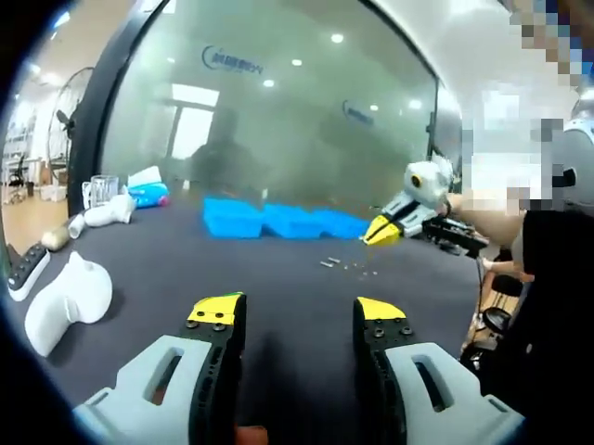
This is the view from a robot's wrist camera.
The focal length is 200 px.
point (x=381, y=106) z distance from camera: 0.924 m.
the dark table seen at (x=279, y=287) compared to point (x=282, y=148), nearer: The dark table seen at (x=279, y=287).
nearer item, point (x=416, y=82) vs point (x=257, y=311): Point (x=257, y=311).
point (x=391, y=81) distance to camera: 0.913 m.
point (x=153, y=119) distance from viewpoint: 0.443 m.
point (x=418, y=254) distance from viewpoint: 0.542 m.
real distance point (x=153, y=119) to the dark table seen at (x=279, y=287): 0.648 m.
